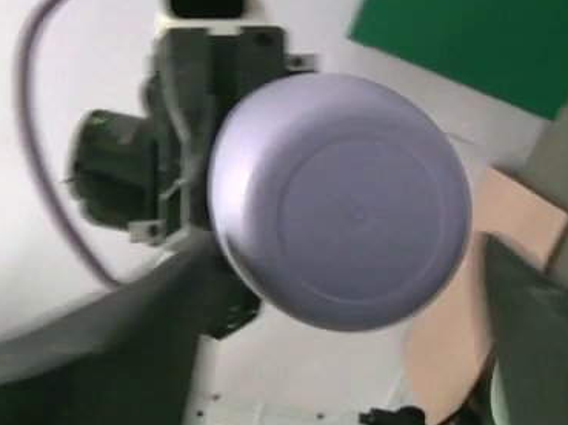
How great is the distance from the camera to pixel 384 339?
0.923 m

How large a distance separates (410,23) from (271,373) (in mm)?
556

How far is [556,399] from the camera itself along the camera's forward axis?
8.5cm

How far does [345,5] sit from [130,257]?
0.451 meters

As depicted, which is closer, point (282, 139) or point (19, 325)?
point (282, 139)

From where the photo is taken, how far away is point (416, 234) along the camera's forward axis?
13.2cm

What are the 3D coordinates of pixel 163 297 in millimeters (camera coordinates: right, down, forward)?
(-20, 14, 105)

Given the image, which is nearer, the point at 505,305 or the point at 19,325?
the point at 505,305

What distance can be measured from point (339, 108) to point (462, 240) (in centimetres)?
4.1

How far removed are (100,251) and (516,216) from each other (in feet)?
1.826

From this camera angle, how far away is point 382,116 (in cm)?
12.9

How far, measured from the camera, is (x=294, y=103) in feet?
0.440

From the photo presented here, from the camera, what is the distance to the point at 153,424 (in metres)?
0.102

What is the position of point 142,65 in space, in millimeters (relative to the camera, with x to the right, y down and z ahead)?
(-182, -192, 799)

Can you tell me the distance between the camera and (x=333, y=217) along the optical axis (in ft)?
0.431

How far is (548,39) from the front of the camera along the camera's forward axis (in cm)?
67.8

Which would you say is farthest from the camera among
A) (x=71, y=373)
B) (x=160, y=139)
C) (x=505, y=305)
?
(x=160, y=139)

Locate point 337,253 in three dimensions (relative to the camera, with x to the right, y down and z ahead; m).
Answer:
(0.012, 0.009, 0.133)

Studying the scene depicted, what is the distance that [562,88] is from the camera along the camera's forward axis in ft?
2.274

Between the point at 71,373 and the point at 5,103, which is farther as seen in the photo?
the point at 5,103

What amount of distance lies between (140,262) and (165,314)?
2.582 ft

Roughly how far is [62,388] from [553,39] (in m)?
0.735

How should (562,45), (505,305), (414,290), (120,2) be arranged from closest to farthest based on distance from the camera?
(505,305) < (414,290) < (562,45) < (120,2)
